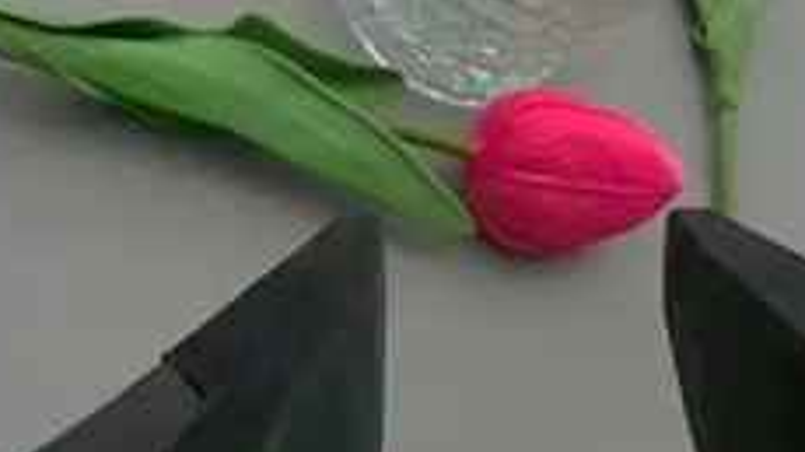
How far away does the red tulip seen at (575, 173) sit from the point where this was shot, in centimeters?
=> Looking through the camera, the red tulip seen at (575, 173) is about 24.2 centimeters away.
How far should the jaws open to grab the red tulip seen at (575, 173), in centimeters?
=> The width across the red tulip seen at (575, 173) works out to 4.5 centimeters.
